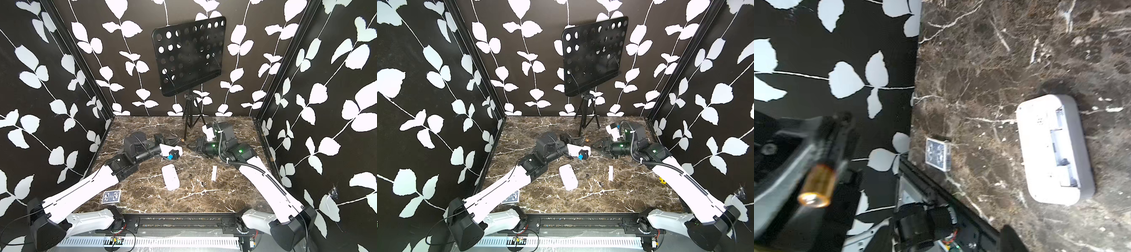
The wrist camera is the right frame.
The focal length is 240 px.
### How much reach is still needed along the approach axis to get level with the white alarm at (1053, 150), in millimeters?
The white alarm at (1053, 150): 196 millimeters.

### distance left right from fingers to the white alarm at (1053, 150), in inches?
Estimate: 5.8 inches to the right.

